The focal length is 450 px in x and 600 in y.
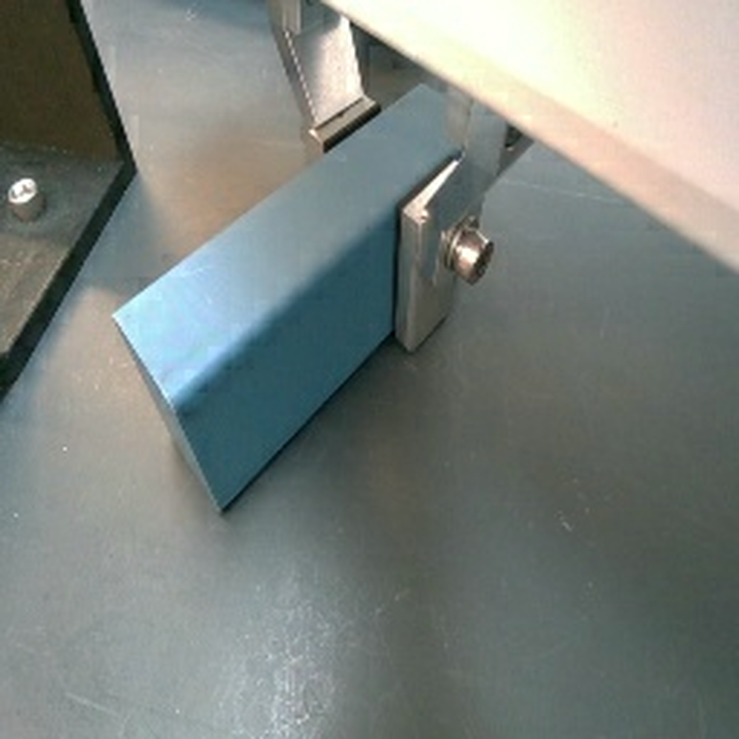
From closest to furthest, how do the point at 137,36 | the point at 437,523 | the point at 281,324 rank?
the point at 281,324
the point at 437,523
the point at 137,36

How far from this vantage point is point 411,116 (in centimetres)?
12.4

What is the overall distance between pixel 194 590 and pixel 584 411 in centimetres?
11.3

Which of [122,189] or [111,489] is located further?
[122,189]

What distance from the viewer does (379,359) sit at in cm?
14.0

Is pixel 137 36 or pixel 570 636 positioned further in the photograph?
pixel 137 36

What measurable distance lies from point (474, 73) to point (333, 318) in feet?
0.180

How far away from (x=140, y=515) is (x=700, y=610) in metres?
0.141

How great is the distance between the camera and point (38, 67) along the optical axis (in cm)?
15.2

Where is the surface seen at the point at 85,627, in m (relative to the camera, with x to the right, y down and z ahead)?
(-0.065, 0.046, 0.105)

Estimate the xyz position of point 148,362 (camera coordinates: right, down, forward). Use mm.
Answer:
(-42, -1, 88)

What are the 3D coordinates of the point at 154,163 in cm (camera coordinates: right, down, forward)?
(-8.4, -6.3, 18.2)

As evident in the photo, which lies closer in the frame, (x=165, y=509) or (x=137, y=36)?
(x=165, y=509)

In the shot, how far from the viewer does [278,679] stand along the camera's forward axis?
101 millimetres

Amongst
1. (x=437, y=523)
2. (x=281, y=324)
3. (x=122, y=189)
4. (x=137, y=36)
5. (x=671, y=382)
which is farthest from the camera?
(x=137, y=36)

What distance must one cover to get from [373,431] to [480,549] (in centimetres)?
3.7

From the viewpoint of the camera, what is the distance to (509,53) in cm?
6.1

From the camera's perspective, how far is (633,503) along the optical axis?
4.70 inches

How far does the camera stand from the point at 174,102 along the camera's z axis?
20.1cm

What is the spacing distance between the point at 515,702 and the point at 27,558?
0.120 meters

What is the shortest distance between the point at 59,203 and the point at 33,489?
82 mm

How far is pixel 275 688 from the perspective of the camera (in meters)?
0.100

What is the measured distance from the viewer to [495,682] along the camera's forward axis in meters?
0.101
